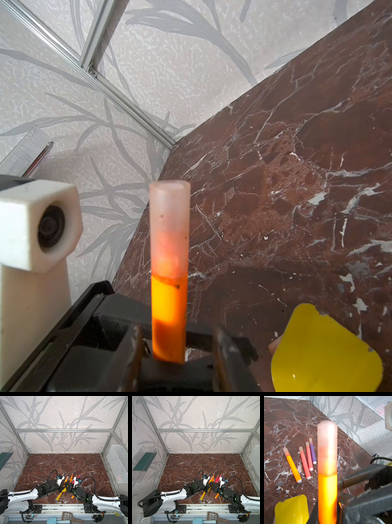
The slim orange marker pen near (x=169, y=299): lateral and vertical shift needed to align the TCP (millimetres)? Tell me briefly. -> The offset is 1 millimeter left and 12 millimeters up.
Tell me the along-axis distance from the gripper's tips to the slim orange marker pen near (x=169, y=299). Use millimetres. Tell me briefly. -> About 7 millimeters.
